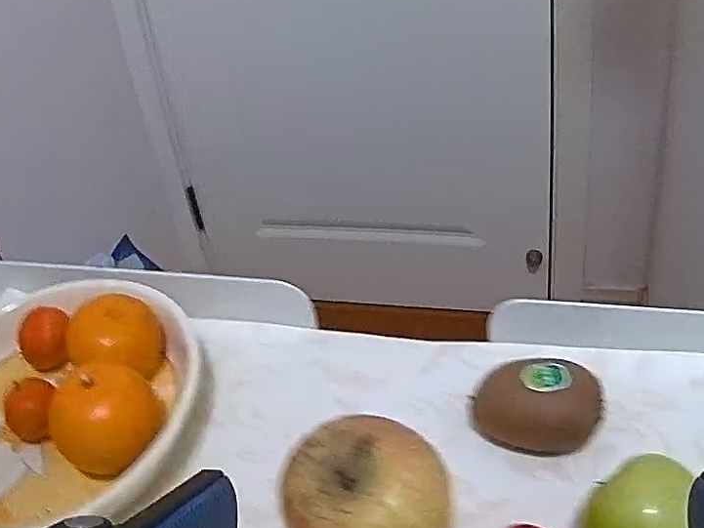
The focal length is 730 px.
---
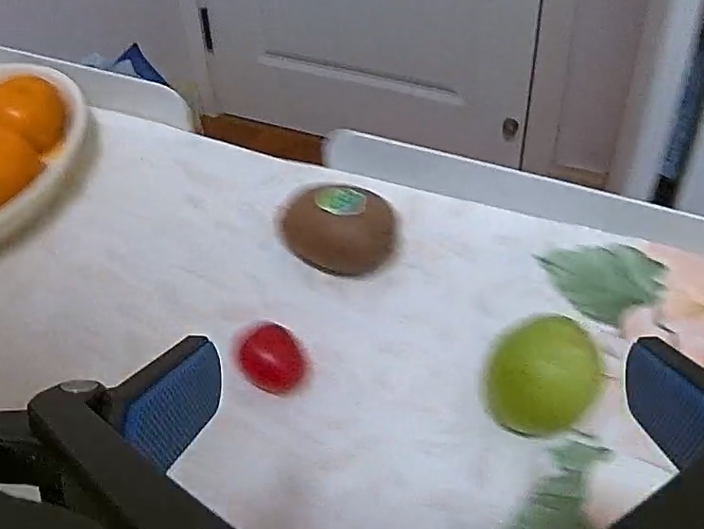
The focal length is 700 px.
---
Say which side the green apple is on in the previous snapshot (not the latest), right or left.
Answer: Right.
